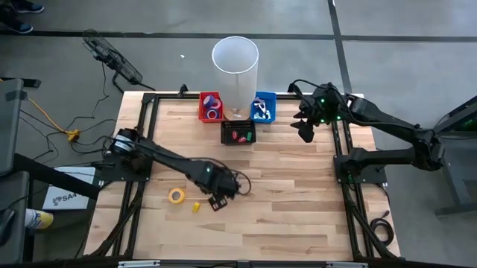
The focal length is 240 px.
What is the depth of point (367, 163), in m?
0.881
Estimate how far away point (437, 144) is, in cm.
68.8
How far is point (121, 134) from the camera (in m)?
0.679
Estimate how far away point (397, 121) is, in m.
0.675
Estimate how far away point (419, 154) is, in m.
0.674
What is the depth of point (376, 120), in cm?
68.5
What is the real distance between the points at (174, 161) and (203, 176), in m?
0.094
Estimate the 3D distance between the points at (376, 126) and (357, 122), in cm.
5.8
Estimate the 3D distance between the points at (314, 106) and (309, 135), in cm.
9.9
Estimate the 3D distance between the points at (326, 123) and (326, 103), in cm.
10.4
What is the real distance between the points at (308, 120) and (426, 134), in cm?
33.1
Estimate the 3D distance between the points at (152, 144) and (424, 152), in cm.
76.0
